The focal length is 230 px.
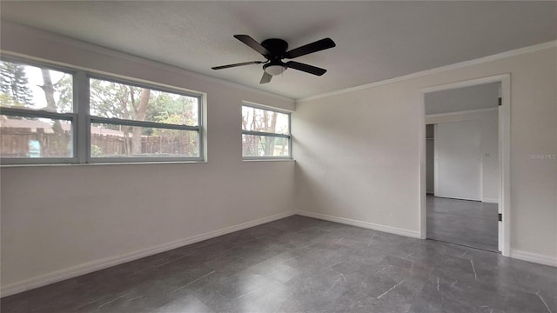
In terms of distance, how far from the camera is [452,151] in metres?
6.74

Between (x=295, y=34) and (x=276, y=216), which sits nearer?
(x=295, y=34)

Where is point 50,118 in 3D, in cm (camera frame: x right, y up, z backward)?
(-239, 40, -244)

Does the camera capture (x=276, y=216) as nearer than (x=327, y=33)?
No

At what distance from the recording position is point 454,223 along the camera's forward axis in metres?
4.27

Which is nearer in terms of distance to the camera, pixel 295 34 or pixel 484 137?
pixel 295 34

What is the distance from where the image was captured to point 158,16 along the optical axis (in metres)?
2.09

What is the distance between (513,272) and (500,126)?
1738 mm

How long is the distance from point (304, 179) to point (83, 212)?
3672mm

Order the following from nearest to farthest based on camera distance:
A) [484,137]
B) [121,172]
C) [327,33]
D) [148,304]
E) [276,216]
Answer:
[148,304], [327,33], [121,172], [276,216], [484,137]

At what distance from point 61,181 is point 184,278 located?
5.35ft

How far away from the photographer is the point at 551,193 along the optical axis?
2646 mm

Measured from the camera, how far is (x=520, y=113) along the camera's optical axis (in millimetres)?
2820

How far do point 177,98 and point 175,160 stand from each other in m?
0.93

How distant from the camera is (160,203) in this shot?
10.3ft

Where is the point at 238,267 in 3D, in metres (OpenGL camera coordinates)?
(-0.46, -1.26, -2.64)

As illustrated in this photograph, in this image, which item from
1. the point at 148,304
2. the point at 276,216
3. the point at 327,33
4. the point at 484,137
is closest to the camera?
the point at 148,304

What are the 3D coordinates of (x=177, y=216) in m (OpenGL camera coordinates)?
(-1.43, -0.84, -3.29)

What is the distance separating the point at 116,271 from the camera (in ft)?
8.39

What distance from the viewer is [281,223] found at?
4.40 m

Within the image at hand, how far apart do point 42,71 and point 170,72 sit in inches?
50.8

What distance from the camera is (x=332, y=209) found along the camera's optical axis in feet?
15.0

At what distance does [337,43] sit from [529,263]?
3344 mm
